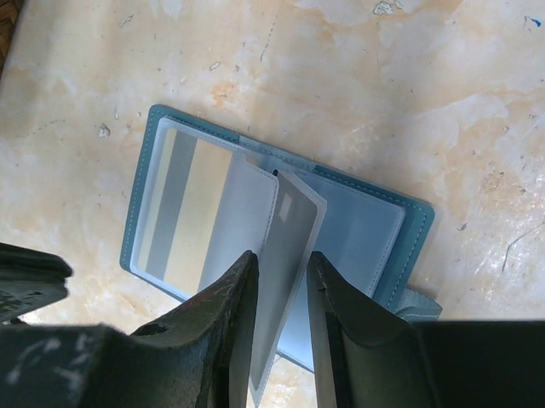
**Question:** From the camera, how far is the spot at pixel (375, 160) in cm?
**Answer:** 16.6 cm

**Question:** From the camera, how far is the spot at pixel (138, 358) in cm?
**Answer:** 4.0 cm

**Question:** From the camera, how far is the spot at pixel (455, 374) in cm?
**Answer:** 3.1 cm

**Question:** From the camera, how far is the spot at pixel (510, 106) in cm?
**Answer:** 14.2 cm

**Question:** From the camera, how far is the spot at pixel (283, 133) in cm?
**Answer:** 18.2 cm

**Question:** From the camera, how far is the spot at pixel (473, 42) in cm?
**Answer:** 14.4 cm

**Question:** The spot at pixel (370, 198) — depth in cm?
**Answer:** 16.6 cm

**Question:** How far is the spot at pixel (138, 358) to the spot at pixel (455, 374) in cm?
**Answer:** 3.1 cm

